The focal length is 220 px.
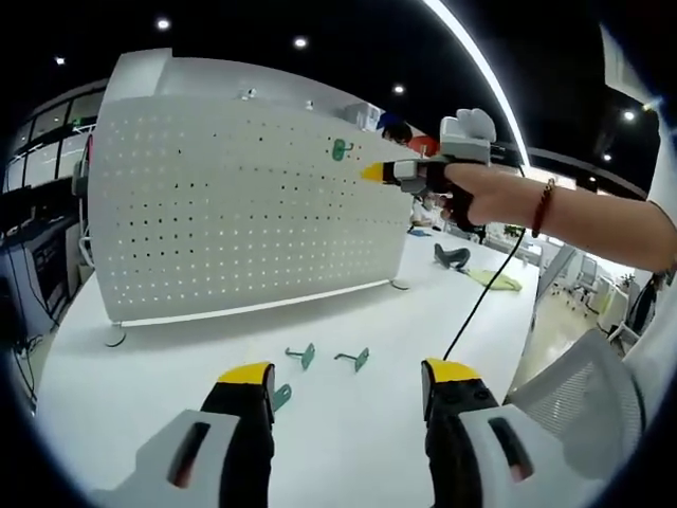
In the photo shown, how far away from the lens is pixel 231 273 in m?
0.35

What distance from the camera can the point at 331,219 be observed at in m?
0.44

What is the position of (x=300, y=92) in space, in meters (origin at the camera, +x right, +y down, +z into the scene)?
(-0.587, -2.270, 2.395)

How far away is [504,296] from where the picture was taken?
638 millimetres

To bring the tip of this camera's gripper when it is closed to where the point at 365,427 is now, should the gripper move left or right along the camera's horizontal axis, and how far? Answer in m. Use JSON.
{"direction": "right", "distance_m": 0.027}

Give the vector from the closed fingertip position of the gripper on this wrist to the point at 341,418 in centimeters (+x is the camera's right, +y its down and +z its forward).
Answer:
(-0.1, 13.5, 8.8)

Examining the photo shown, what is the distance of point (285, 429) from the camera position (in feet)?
0.61

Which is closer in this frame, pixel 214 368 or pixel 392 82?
pixel 214 368

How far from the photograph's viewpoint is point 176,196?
252 millimetres

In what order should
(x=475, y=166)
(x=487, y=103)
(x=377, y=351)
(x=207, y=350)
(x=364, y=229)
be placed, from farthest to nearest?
(x=487, y=103), (x=364, y=229), (x=377, y=351), (x=207, y=350), (x=475, y=166)

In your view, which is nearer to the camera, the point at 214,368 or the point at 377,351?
the point at 214,368

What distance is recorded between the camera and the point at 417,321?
450 millimetres

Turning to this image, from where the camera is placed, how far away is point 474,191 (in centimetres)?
21.1

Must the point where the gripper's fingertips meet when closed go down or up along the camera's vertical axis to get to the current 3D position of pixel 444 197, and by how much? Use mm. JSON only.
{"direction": "up", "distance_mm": 133}

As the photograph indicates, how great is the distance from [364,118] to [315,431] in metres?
3.16

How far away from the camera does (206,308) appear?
0.34 meters

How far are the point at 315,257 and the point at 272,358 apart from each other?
22.2 cm

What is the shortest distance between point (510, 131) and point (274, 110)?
4.83 meters

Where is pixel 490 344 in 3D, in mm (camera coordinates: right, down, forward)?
(310, 181, 375)

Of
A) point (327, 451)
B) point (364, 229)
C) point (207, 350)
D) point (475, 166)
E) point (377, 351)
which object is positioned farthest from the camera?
point (364, 229)

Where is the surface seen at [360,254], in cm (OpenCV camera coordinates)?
(3.8, -1.1, 52.8)

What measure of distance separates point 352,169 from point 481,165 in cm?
27.3

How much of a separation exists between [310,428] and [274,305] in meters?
0.27

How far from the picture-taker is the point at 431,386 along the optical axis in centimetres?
8.0

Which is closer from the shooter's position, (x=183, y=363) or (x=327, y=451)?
(x=327, y=451)

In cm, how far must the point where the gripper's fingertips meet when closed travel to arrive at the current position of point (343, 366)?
20.8

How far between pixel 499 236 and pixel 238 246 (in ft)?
12.10
